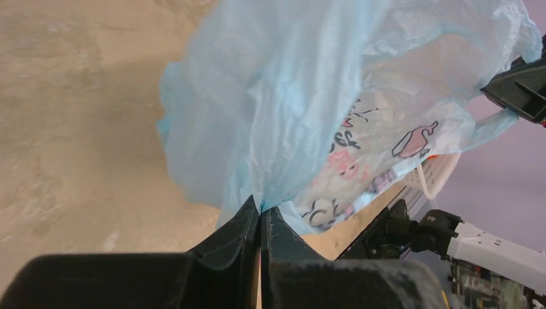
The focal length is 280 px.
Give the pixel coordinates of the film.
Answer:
(277, 116)

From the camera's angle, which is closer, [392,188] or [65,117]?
[65,117]

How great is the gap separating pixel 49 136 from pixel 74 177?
0.150 ft

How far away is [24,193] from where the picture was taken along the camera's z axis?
0.258 metres

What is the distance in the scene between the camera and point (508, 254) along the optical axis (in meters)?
0.475

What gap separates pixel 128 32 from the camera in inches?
12.57

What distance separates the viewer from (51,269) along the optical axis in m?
0.032

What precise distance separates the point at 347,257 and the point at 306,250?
536 millimetres

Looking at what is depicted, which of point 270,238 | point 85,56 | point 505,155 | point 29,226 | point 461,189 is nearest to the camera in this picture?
point 270,238

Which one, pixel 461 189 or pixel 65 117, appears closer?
pixel 65 117

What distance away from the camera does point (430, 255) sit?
0.816m

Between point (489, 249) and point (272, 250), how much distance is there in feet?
1.899

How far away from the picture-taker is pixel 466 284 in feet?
2.973

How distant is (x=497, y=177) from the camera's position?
0.719 metres

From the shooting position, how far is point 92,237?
0.952 feet

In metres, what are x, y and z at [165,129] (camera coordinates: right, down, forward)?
(-0.139, -0.034, 0.341)

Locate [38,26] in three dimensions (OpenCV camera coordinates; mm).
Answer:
(-234, -128, 268)

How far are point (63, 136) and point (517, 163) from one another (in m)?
0.905
